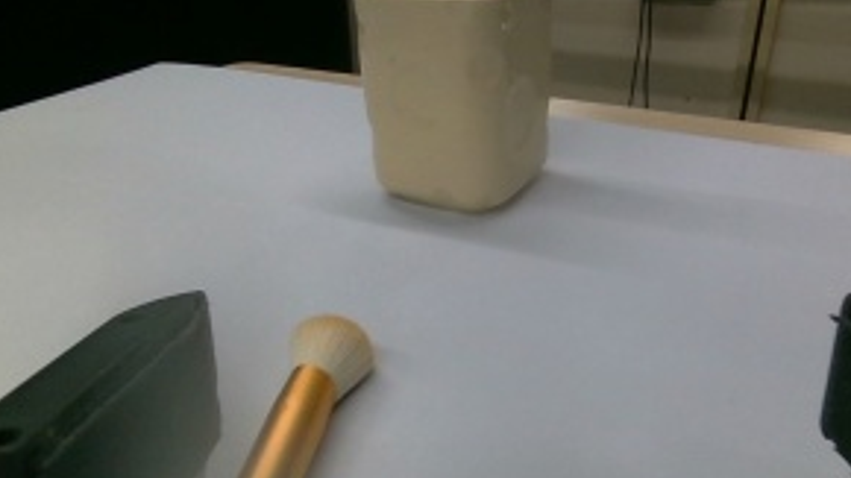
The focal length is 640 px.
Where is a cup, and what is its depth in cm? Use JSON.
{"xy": [459, 86], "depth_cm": 29.6}
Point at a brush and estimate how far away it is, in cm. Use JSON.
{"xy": [294, 429], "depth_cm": 18.8}
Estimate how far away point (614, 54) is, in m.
1.511
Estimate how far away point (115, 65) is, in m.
1.384
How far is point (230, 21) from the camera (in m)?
1.498
